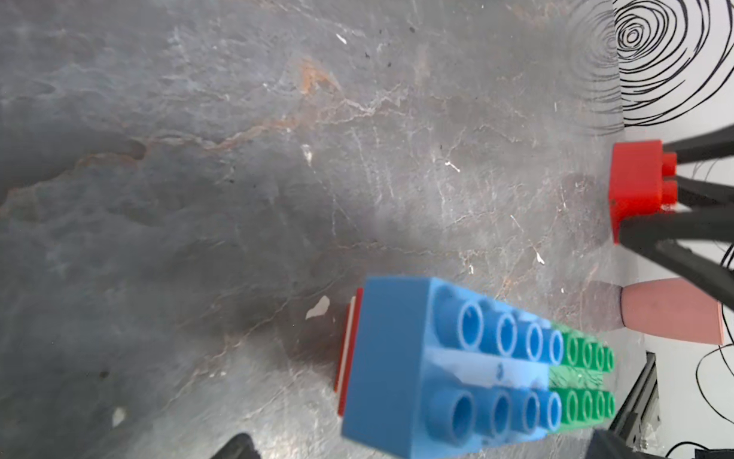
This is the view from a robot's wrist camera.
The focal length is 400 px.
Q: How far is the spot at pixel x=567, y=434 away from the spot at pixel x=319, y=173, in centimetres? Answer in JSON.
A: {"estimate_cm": 31}
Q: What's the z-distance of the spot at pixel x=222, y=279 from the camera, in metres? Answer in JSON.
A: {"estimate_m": 0.13}
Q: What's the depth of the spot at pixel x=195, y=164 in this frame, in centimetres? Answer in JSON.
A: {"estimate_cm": 13}
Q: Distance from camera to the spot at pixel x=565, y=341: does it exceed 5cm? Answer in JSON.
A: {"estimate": true}
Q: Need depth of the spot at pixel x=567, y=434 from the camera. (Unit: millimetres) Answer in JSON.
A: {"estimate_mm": 326}
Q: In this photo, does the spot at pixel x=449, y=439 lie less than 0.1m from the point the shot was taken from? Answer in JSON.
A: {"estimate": true}
